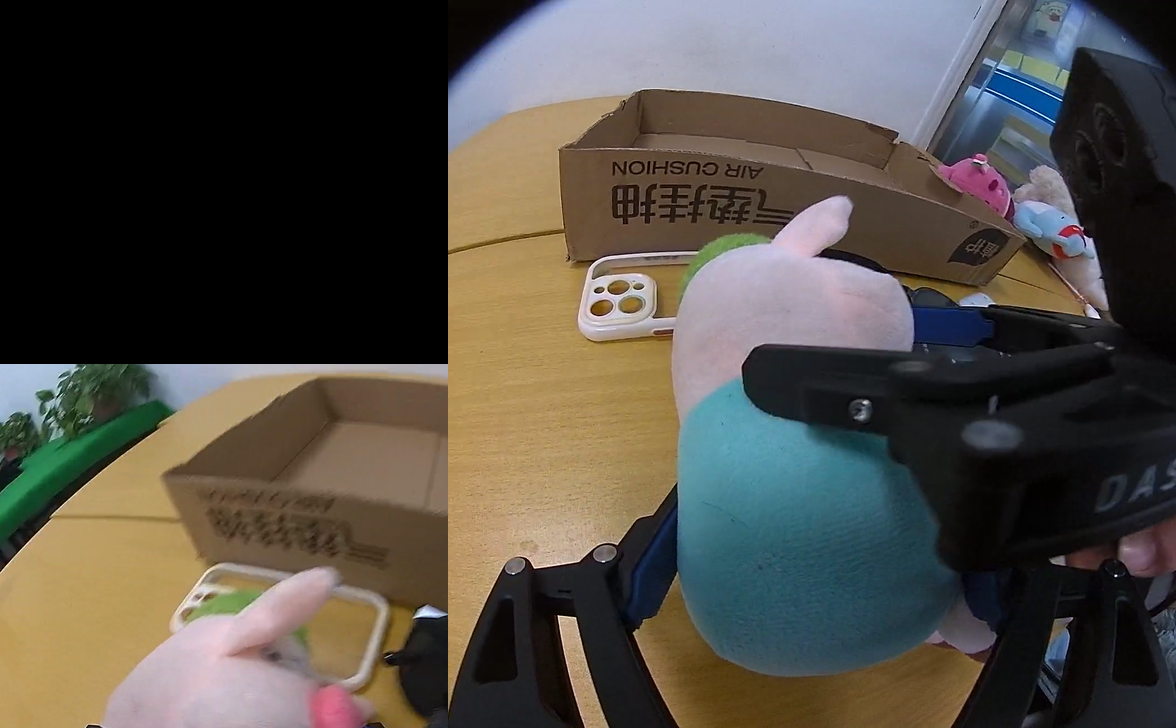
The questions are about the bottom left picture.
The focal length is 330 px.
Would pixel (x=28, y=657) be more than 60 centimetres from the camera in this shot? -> No
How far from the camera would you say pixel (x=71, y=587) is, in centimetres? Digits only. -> 34.9
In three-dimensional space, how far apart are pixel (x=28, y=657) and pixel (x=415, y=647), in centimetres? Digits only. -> 34.1
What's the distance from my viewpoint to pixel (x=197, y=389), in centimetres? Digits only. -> 115.9
